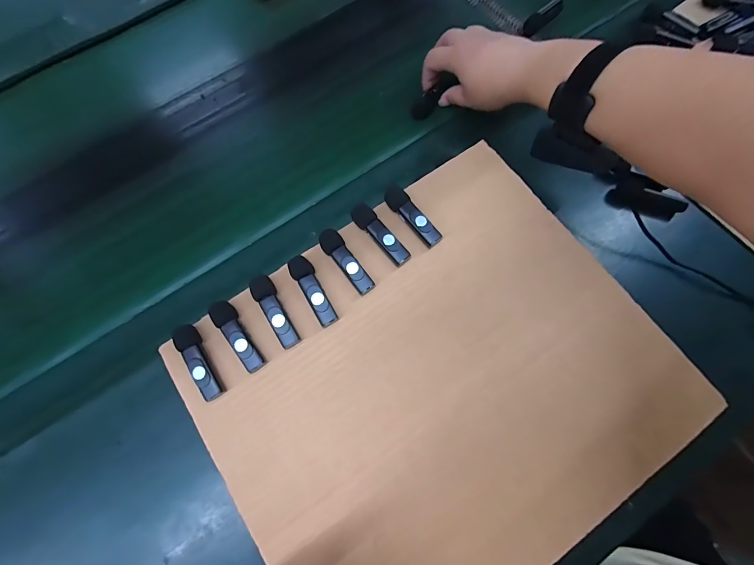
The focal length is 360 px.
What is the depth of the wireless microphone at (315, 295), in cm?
29.8
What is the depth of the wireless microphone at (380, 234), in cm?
31.1
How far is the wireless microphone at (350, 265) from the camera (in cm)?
30.5
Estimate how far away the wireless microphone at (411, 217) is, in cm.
31.5
